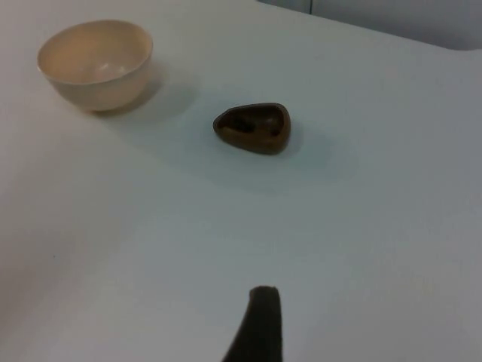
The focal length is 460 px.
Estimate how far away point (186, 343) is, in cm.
39.7
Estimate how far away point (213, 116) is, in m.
0.60
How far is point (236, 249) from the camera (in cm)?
45.9
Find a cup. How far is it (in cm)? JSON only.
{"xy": [252, 127], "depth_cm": 57.1}
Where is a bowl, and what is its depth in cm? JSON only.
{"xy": [95, 61], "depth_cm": 65.1}
